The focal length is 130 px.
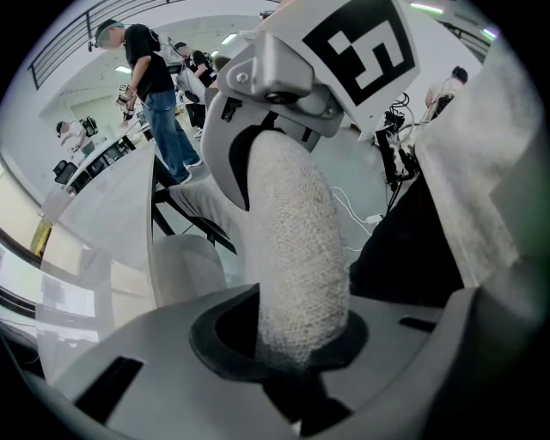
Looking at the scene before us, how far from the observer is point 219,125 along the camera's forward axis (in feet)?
0.233

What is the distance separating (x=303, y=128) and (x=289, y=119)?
0.017 meters

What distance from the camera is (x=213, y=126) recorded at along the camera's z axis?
7.0 cm

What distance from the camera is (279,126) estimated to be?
3.38 inches

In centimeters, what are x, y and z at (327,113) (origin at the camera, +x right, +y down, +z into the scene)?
(4.2, -8.2, 8.0)

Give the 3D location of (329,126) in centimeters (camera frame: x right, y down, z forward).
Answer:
(4.9, -8.2, 9.4)

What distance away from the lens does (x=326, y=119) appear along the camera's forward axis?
86 millimetres

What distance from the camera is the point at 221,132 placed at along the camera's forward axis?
75 millimetres

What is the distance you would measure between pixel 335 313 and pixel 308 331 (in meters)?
0.015

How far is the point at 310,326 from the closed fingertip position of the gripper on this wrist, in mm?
62

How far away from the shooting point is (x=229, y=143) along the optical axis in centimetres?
8.3

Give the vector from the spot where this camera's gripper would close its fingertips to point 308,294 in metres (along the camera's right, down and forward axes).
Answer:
(0.005, -0.025, -0.065)

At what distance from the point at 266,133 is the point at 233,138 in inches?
0.94

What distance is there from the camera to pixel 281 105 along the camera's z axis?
0.070 meters

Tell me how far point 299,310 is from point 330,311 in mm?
15

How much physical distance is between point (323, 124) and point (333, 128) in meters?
0.014

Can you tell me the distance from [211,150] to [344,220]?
4.296 ft

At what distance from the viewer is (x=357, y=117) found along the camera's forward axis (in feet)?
0.213

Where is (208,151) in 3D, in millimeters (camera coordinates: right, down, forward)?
(-48, -49, 82)

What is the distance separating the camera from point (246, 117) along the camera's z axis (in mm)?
72
